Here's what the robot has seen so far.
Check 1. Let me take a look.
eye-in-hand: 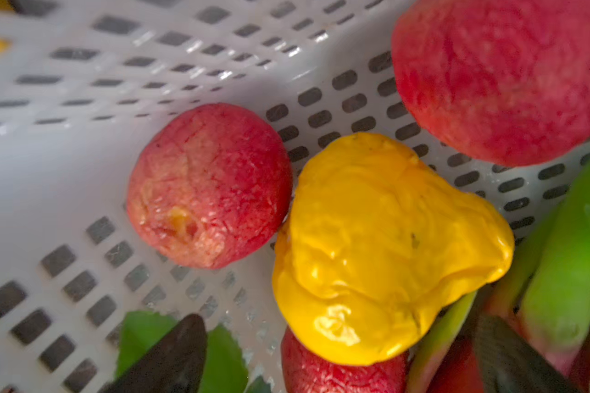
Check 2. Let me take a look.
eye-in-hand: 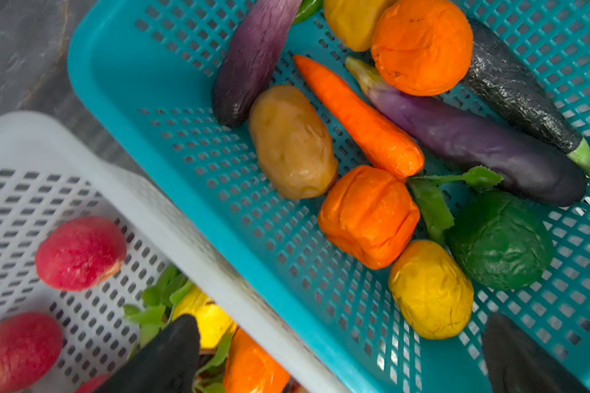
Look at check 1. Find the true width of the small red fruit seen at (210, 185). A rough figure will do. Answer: 5 centimetres
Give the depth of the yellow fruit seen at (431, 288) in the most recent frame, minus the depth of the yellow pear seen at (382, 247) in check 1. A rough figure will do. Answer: 12 centimetres
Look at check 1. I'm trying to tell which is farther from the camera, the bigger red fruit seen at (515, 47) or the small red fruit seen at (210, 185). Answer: the small red fruit
